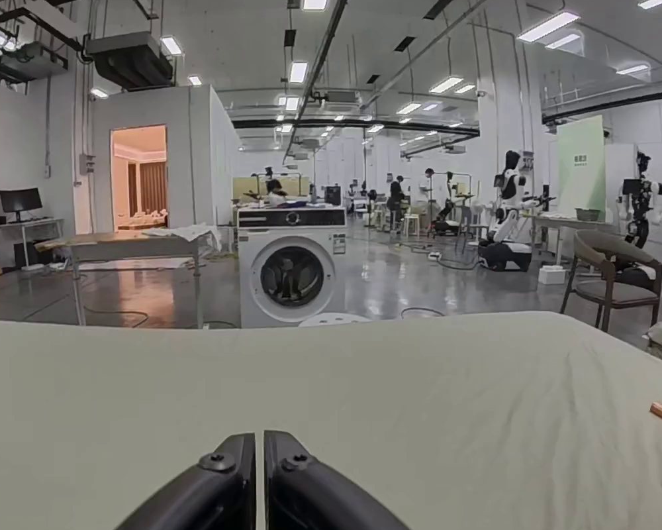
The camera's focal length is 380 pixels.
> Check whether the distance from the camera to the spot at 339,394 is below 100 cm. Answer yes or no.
yes
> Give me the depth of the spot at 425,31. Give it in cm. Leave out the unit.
806.4
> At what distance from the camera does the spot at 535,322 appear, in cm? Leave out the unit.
98.6
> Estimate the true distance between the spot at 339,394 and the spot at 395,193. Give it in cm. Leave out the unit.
753.6
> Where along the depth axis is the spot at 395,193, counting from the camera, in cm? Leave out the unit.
782.7
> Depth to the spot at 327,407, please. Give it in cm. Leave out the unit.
57.6
